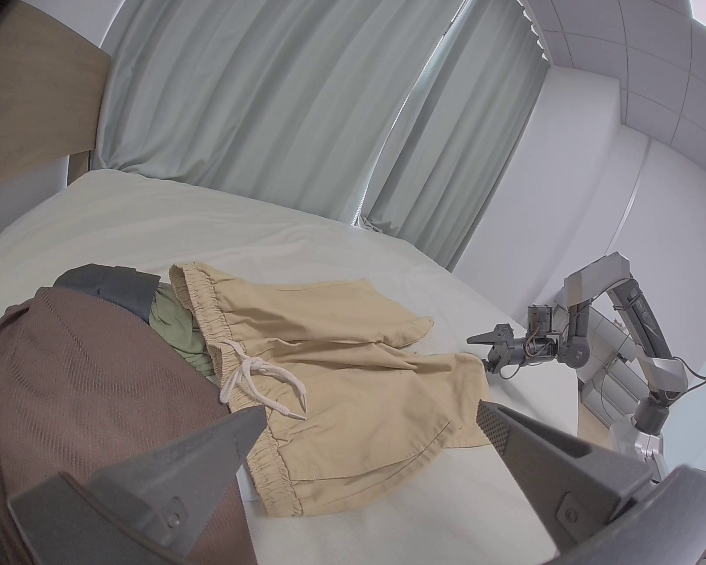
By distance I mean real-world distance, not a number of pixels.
How far off is the point at (469,398) from the point at (315,496)? Answer: About 315 millimeters.
What's the range from the camera to the point at (431,457)? Answer: Its depth is about 207 millimeters.
Quick one: depth of the point at (544,292)? Answer: Close to 1749 millimeters.
For this image, determine the depth of the point at (315,496). Answer: About 142 millimeters.
In this picture, how far from the camera is the point at (516,122)? Answer: Depth: 1562 millimeters.
